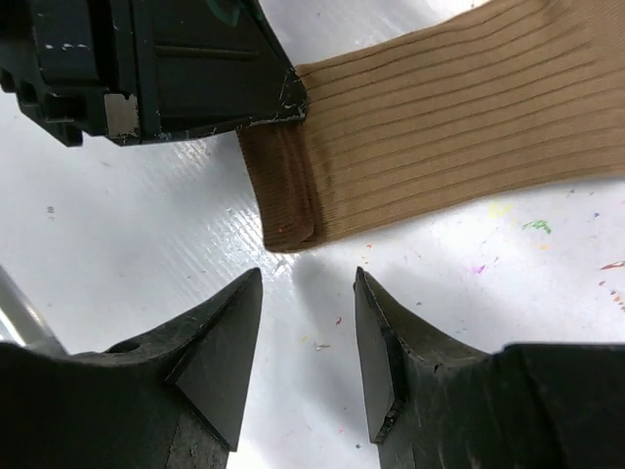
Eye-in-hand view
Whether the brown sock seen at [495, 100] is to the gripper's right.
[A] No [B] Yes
B

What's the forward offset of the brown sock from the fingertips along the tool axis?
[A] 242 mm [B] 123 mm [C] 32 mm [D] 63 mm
D

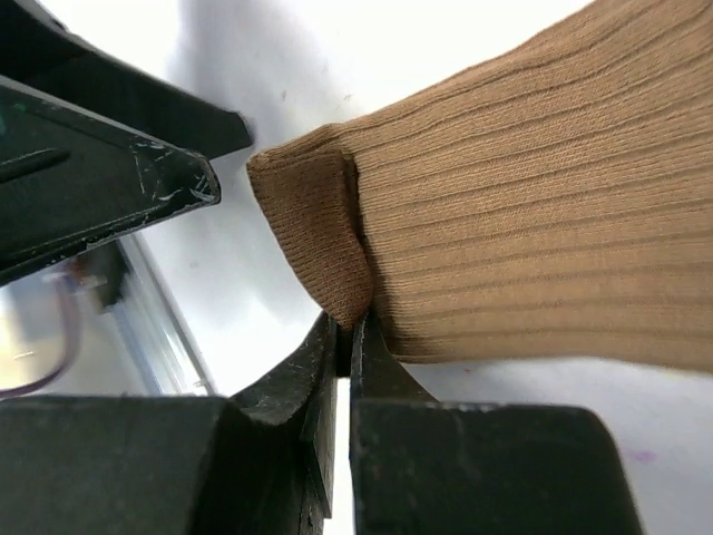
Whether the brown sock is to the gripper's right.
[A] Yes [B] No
A

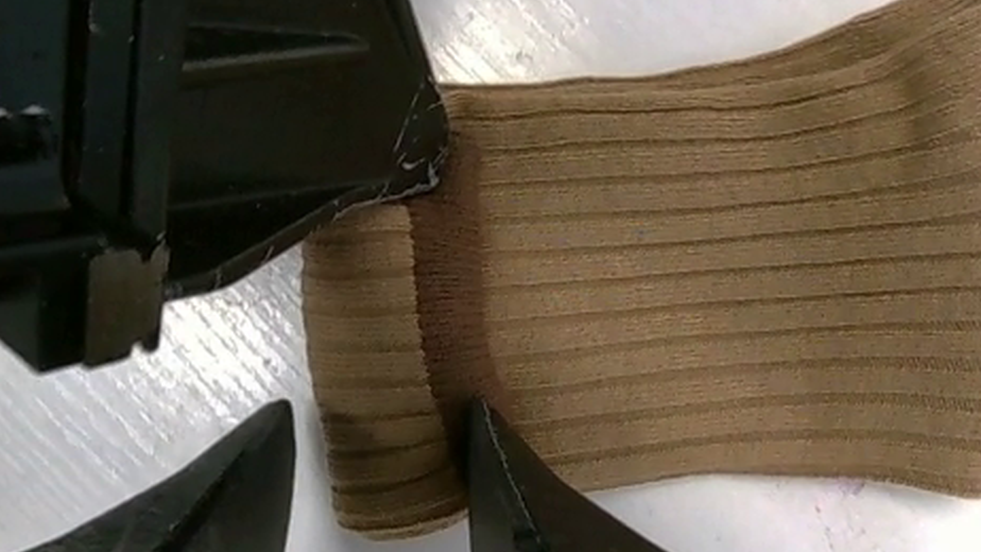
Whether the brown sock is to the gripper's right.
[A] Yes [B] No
A

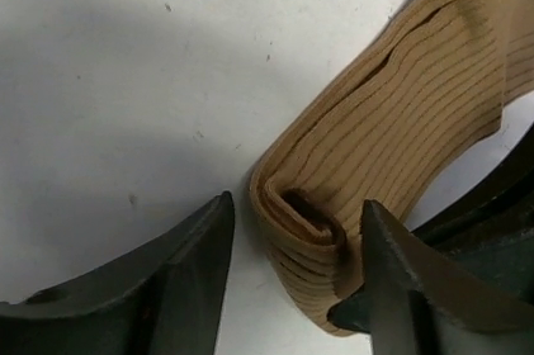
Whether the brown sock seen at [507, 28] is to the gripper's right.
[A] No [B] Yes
B

